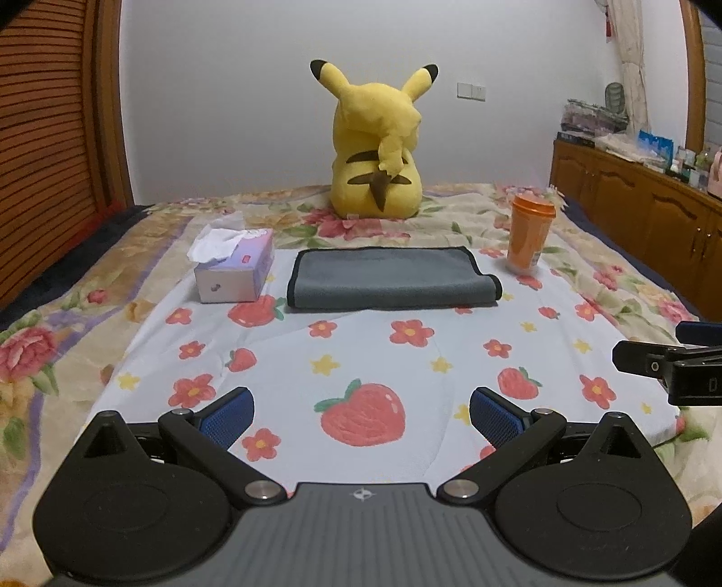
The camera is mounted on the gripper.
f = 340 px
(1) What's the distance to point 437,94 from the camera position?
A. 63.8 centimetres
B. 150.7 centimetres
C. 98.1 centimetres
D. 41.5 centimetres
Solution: B
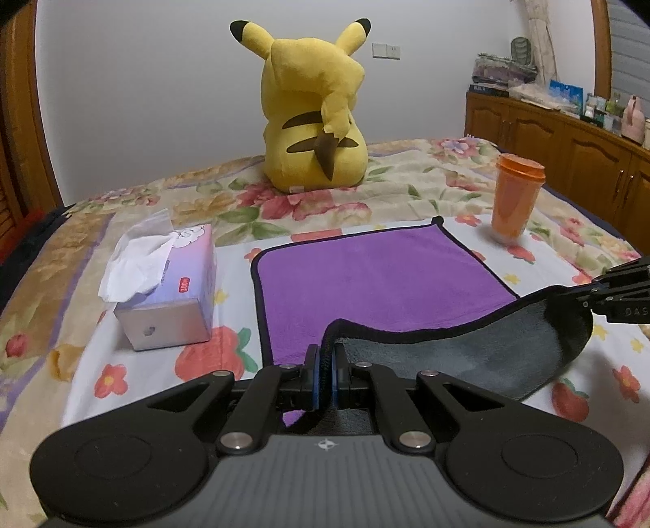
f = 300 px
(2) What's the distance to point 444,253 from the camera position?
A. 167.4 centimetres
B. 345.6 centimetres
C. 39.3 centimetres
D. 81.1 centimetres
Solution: C
